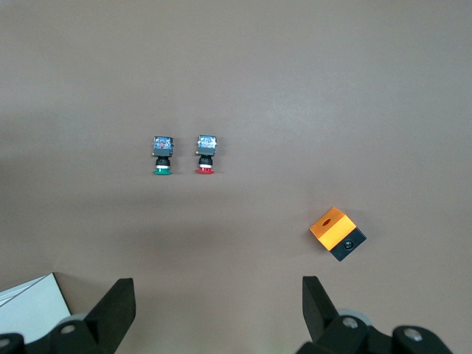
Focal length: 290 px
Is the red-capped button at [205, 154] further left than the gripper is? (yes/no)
Yes
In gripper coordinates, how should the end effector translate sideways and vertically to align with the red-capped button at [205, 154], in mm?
51 mm to the left; 59 mm up
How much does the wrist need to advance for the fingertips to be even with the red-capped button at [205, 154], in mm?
435 mm
